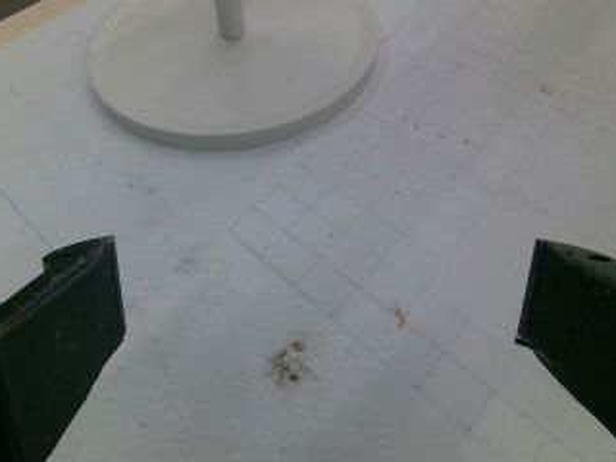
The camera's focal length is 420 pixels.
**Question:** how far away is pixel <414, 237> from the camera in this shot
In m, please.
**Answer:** About 0.223 m.

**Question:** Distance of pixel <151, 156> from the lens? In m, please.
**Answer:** Around 0.254 m.

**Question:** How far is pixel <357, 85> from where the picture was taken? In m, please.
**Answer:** It's 0.275 m away.

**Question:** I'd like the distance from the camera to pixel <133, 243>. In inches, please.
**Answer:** Looks like 8.7 in.

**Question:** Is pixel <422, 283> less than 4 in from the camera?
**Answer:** No.

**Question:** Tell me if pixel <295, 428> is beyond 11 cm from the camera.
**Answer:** Yes.

